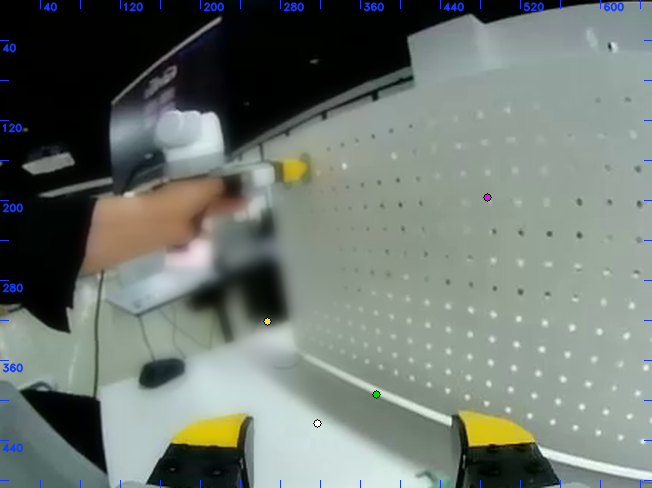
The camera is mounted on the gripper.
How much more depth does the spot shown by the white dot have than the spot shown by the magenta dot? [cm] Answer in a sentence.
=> With the spot shown by the magenta dot set to zero depth, the spot shown by the white dot sits at 11.6 centimeters.
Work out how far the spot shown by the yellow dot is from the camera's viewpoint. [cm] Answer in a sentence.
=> The distance from the camera to the spot shown by the yellow dot is 280.0 centimeters.
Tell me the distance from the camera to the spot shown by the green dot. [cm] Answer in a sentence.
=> The image puts the spot shown by the green dot at a depth of 40.8 centimeters.
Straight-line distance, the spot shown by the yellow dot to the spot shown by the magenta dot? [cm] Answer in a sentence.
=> The spot shown by the magenta dot lies at a distance from the spot shown by the yellow dot of about 273.6 centimeters.
